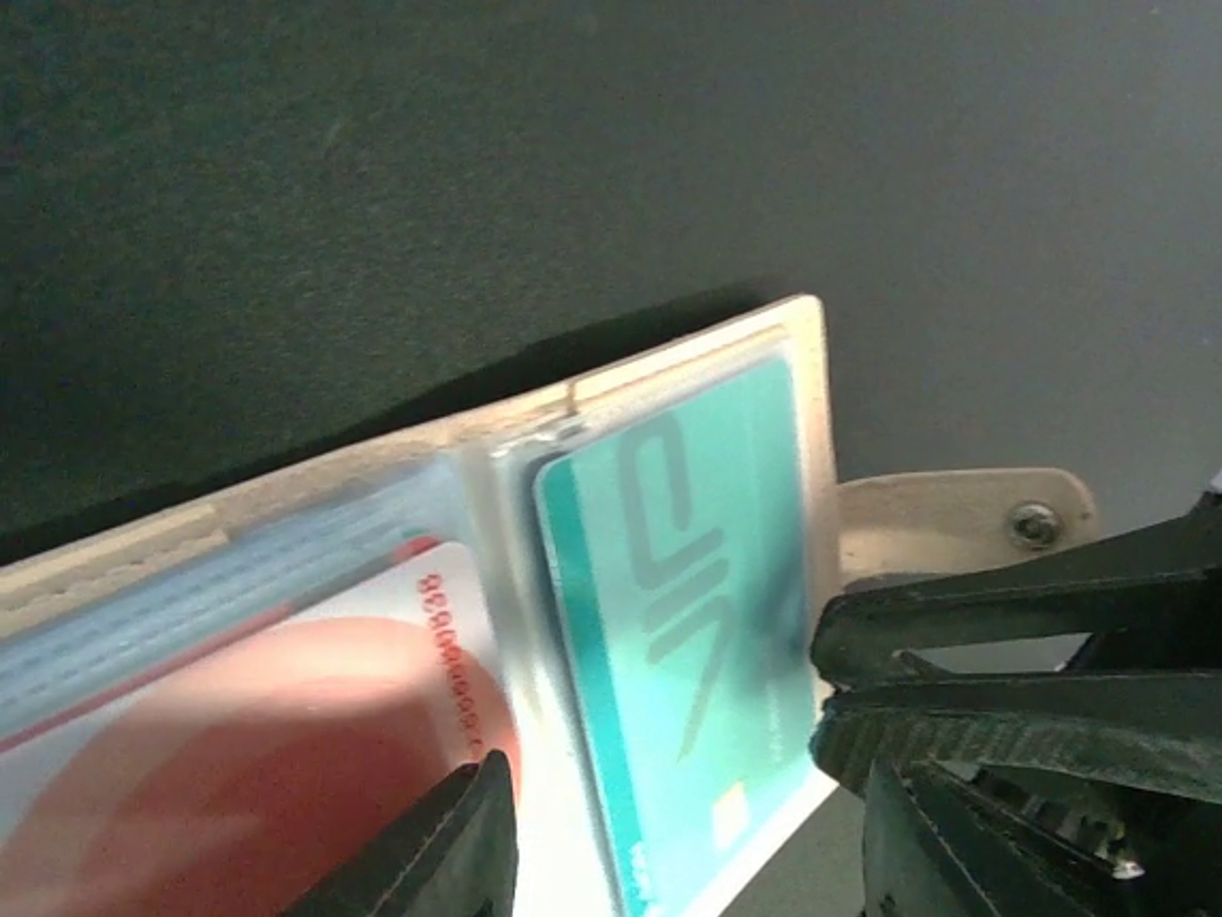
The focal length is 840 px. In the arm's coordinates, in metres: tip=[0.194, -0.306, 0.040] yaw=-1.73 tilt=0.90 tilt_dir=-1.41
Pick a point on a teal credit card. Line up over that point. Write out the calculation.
Teal credit card: pixel (671, 518)
Spot straight below the gripper: (551, 746)
Offset right in the image ≈ 0.023 m
Offset up in the image ≈ 0.027 m
Image right, in the arm's axes = (cos(yaw), sin(yaw)) = (cos(-1.73), sin(-1.73)) = (-0.159, -0.987)
Image up, in the arm's axes = (-sin(yaw), cos(yaw)) = (0.987, -0.159)
Move = offset right × image right + offset up × image up = 0.023 × (-0.159, -0.987) + 0.027 × (0.987, -0.159) = (0.023, -0.027) m
Goal = tip + move = (0.194, -0.306) + (0.023, -0.027) = (0.217, -0.333) m
Length of the move = √(0.023² + (-0.027)²) = 0.035 m
Lined up already (within 0.02 m)? 0.035 ≥ 0.02, so no
